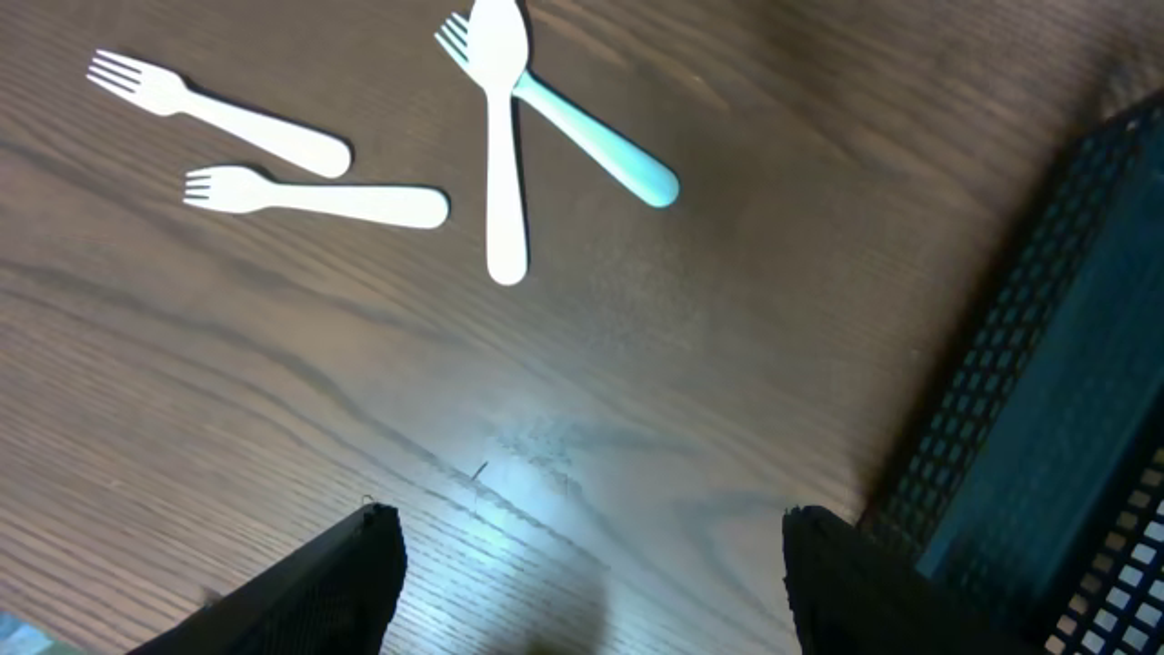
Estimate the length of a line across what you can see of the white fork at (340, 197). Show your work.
Actual span ≈ 16.0 cm
Endpoints: (185, 185), (448, 207)
Span in the image = √((448 - 185)² + (207 - 185)²) = 264 px
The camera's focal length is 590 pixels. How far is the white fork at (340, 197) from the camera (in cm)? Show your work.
Depth = focal length × actual span / span in the image = 590 × 16.0 / 264 = 35.8 cm
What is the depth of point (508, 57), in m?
0.33
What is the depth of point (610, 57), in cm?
33.4
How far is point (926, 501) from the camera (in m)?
0.27
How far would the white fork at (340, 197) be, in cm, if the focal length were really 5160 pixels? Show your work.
Depth = focal length × actual span / span in the image = 5160 × 16.0 / 264 = 312.7 cm
